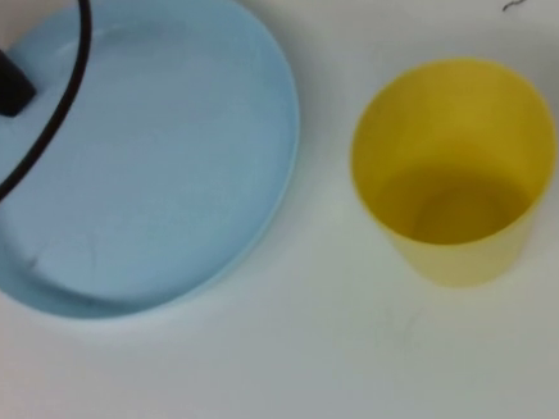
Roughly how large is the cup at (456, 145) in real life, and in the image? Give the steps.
Actual size ≈ 8.5 cm
Edges: (409, 262), (490, 62)
Size in the image = √((490 - 409)² + (262 - 62)²) = 216 px
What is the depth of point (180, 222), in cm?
40.7
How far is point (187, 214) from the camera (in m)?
0.407
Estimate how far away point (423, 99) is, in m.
0.323
